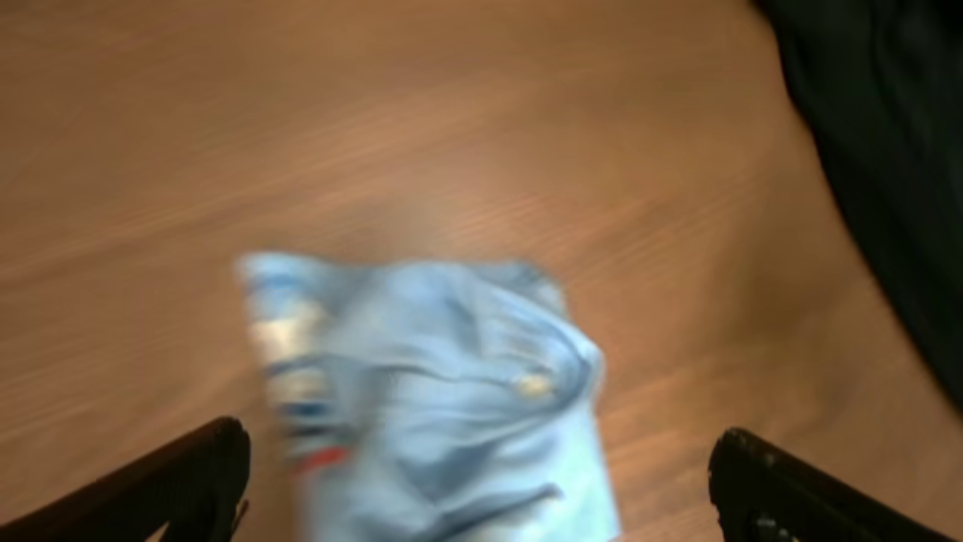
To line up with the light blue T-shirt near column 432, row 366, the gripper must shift left.
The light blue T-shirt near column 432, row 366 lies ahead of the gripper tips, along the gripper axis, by 14.6 cm.
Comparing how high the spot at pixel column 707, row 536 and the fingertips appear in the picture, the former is lower.
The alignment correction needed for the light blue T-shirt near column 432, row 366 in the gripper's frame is 2.7 cm left and 9.1 cm down.
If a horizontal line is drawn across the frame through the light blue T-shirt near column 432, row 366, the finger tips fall below it.
